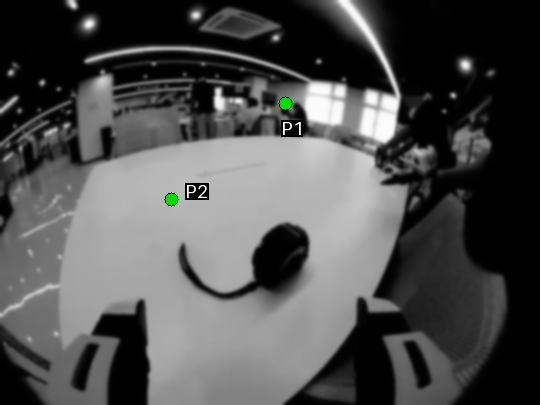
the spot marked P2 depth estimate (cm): 44.0
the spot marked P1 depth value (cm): 621.2
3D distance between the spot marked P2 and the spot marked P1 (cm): 737.9
